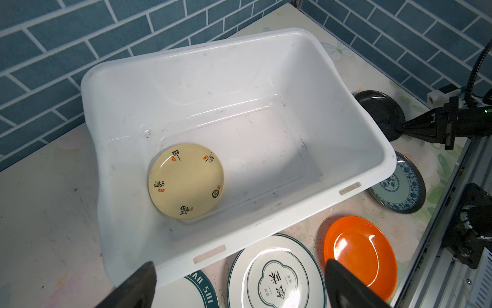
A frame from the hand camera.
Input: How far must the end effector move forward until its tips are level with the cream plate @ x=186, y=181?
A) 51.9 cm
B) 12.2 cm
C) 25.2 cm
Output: C
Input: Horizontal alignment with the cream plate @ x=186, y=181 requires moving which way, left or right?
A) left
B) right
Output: A
